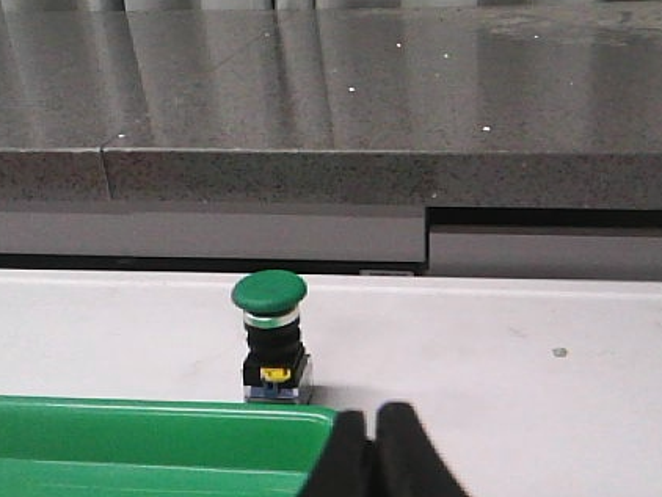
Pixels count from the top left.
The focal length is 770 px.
What's the depth to point (221, 293)? -> Roughly 55.1 cm.
Need depth of point (562, 253) from the camera. -> Around 54.0 cm.
i need the depth for point (482, 304) -> I'd estimate 51.5 cm.
When you look at this picture and think about how far things are from the camera, which would you say is nearer, point (545, 126) or point (463, 464)? -> The nearer one is point (463, 464).
How far off is point (463, 464) from point (562, 253)? -> About 21.5 cm.
